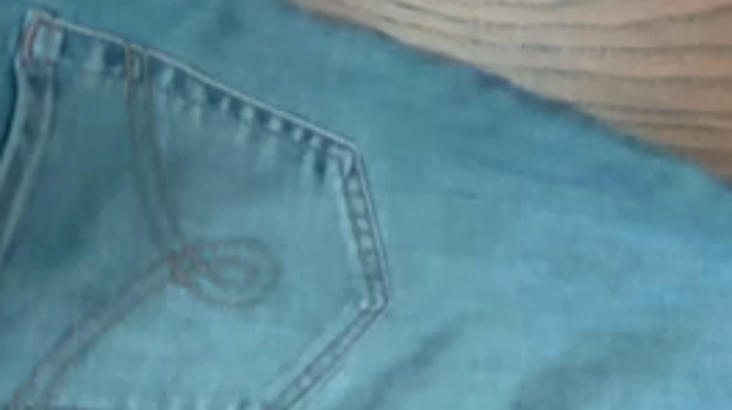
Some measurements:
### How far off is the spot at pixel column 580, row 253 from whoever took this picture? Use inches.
13.9in

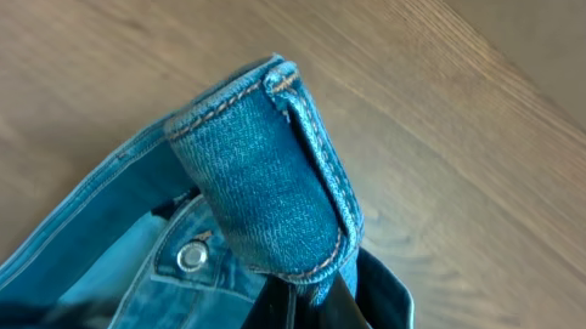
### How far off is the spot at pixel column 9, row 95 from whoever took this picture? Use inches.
11.3in

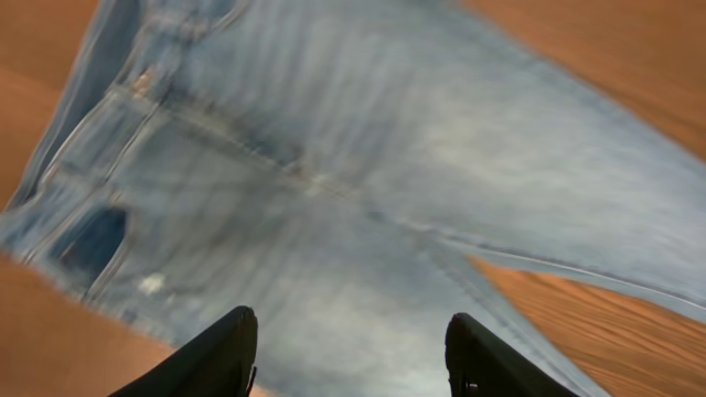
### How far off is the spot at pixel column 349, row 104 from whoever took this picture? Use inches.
13.7in

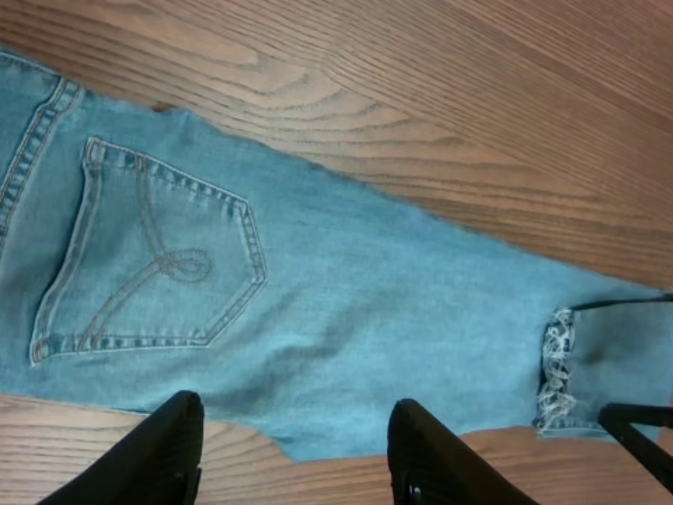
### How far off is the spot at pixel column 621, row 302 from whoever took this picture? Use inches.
20.0in

